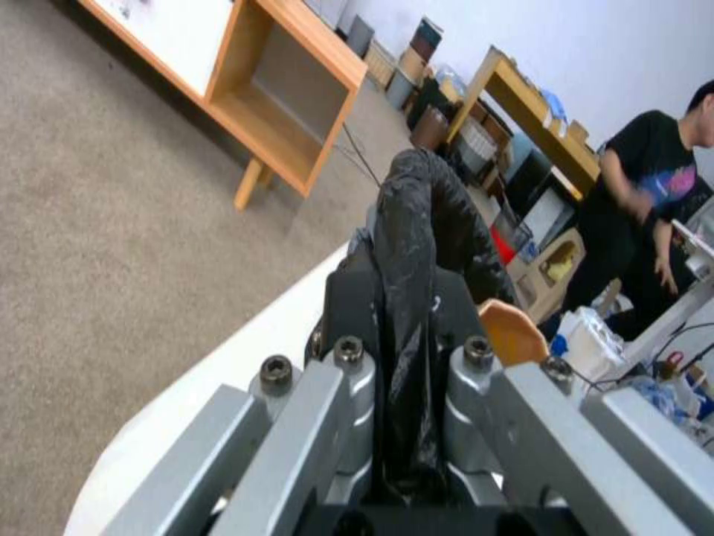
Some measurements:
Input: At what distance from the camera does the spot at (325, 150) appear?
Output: Depth: 0.90 metres.
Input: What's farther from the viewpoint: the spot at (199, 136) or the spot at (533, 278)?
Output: The spot at (533, 278) lies farther out.
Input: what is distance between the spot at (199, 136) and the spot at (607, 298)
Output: Looks like 2.16 metres.
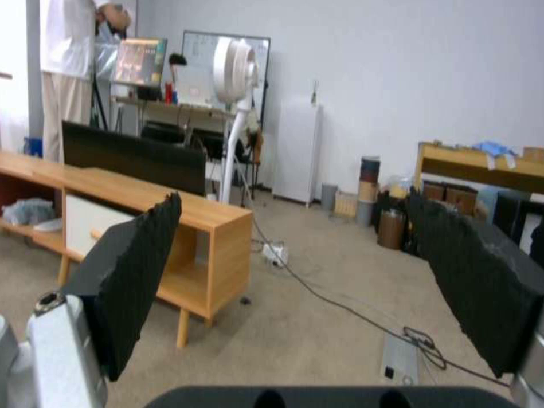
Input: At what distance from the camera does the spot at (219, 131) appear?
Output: Depth: 2.72 metres.
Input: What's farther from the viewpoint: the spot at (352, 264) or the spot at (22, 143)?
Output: The spot at (22, 143) lies farther out.
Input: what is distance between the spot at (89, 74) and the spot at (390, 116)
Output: Looks like 3.17 metres.
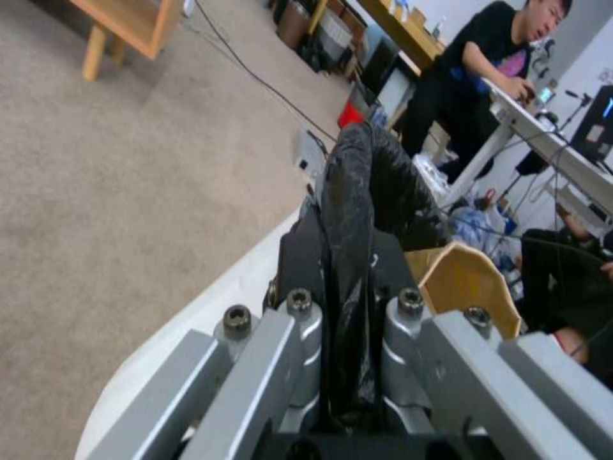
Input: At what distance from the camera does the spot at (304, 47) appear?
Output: Depth: 2.75 metres.
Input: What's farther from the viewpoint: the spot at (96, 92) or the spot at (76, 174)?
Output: The spot at (96, 92) lies farther out.
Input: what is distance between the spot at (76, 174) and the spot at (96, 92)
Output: Looks like 0.28 metres.
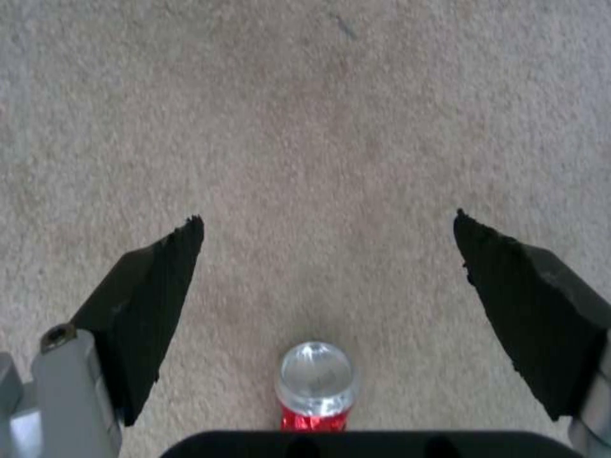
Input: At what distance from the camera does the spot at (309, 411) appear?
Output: Depth: 0.19 metres.
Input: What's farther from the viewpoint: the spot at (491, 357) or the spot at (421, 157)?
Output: The spot at (491, 357) lies farther out.
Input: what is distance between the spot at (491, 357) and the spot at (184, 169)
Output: Looks like 0.31 metres.
